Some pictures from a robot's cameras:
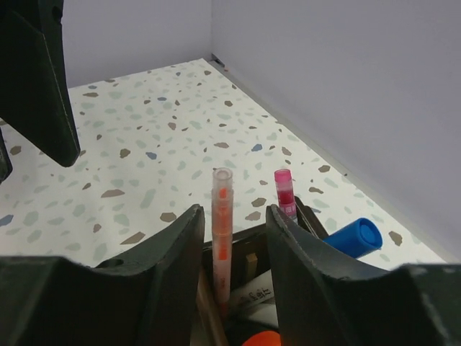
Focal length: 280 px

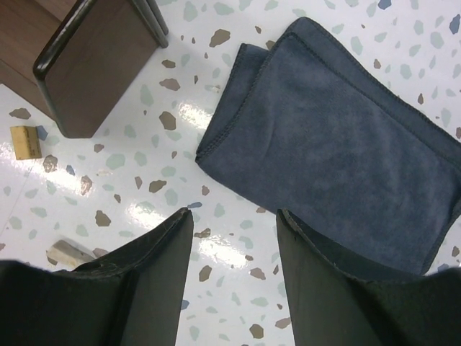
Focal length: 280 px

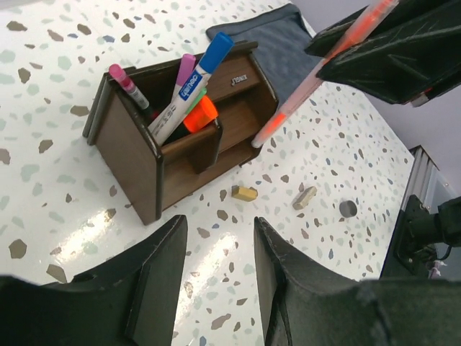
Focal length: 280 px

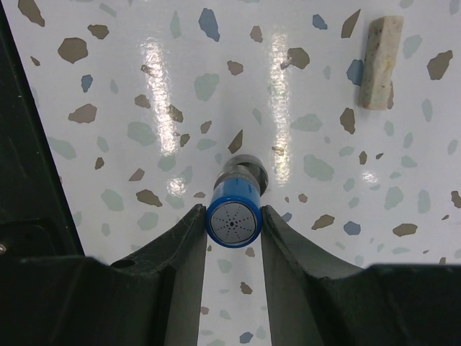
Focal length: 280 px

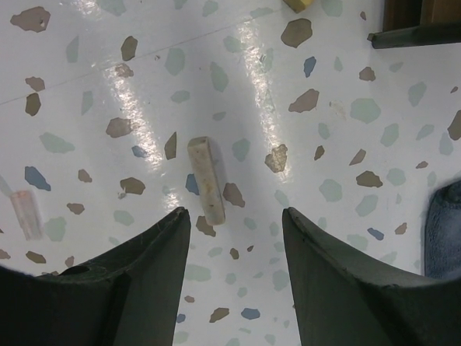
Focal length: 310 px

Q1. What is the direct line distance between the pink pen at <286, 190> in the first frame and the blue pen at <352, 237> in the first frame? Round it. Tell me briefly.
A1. Estimated: 5 cm.

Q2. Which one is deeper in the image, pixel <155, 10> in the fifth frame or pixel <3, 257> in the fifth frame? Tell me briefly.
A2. Farther: pixel <3, 257> in the fifth frame

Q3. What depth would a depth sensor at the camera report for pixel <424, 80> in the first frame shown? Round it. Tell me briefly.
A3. I'd estimate 30 cm.

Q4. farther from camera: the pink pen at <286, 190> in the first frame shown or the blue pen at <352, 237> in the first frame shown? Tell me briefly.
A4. Probably the pink pen.

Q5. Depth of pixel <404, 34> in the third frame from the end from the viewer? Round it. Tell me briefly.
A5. 14 cm from the camera.

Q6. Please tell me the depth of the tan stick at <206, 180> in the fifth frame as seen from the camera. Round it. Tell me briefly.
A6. I'd estimate 18 cm.

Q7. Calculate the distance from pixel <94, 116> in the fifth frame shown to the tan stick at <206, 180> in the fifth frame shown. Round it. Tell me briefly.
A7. Looks like 8 cm.

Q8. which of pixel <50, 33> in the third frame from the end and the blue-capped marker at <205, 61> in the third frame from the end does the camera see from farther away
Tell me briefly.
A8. Pixel <50, 33> in the third frame from the end is further away.

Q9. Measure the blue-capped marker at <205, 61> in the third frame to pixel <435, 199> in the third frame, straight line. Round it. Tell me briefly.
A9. About 79 cm, straight-line.

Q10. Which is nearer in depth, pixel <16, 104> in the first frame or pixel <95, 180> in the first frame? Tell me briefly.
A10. It looks like pixel <16, 104> in the first frame is nearer.

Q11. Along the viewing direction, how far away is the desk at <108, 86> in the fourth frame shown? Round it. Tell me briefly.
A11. The camera is 19 cm from the desk at <108, 86> in the fourth frame shown.

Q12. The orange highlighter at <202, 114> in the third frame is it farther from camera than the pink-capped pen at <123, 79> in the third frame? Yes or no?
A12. Yes.

